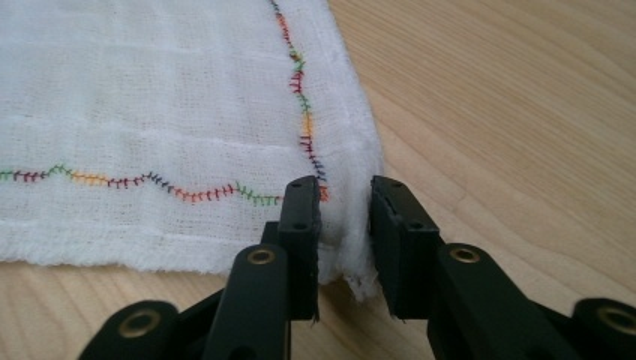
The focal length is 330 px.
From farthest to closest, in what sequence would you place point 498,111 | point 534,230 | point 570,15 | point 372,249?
point 570,15
point 498,111
point 534,230
point 372,249

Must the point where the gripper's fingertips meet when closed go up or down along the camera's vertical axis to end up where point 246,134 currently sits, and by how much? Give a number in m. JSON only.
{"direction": "up", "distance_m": 0.022}

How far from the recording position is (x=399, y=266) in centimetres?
7.0

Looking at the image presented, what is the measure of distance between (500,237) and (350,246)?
0.061 m

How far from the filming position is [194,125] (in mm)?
113

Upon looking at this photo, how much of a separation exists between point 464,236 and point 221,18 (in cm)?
14.2

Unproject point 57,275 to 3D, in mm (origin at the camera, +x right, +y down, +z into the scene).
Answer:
(-82, 30, 102)

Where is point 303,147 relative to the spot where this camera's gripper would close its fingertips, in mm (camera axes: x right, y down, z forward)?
(-13, -17, -1)

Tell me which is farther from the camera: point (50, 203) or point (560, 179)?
point (560, 179)

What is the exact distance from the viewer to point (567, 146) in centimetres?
13.3

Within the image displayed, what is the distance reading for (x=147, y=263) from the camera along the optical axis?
89 millimetres

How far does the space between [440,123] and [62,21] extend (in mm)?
169

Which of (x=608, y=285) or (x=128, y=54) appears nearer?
(x=608, y=285)

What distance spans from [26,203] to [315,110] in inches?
3.73

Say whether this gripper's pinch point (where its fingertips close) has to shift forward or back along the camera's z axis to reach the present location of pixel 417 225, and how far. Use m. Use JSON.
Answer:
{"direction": "back", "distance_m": 0.041}

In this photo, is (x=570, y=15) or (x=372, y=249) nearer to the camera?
(x=372, y=249)

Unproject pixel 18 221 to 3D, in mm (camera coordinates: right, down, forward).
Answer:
(-86, 12, 93)

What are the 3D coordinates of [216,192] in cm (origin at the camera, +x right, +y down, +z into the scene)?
(-3.0, 0.4, 9.8)

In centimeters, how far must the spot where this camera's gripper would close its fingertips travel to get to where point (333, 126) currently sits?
2.5

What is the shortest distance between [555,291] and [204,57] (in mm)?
157

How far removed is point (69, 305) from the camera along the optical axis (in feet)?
0.330

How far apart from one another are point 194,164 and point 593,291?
137 mm

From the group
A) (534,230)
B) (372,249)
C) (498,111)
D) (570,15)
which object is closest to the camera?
(372,249)

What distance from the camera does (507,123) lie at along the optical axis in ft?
0.449

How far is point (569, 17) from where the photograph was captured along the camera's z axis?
0.169m

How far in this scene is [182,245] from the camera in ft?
0.302

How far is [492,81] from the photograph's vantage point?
147mm
